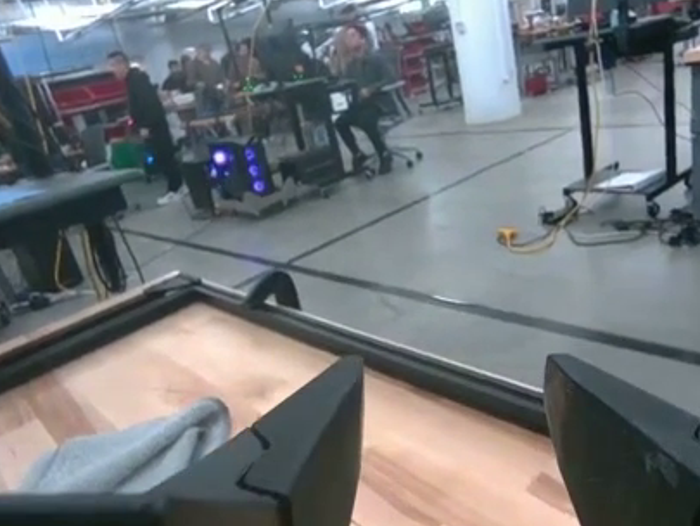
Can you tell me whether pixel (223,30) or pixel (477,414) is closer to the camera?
pixel (477,414)

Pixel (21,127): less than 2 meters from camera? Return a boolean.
true

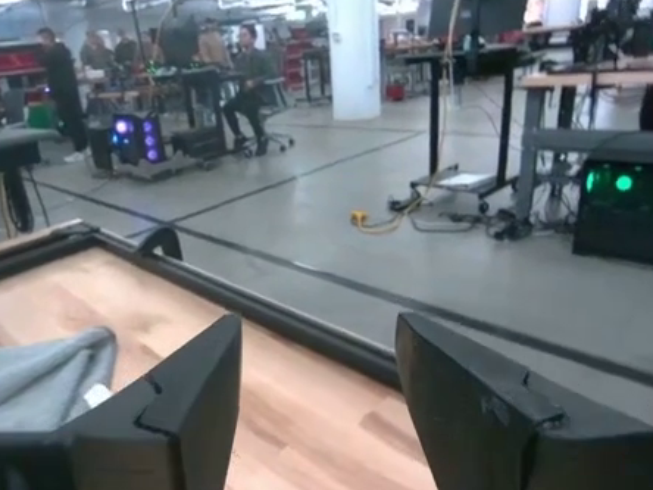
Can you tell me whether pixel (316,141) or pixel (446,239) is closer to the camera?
pixel (446,239)

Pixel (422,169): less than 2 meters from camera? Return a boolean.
false

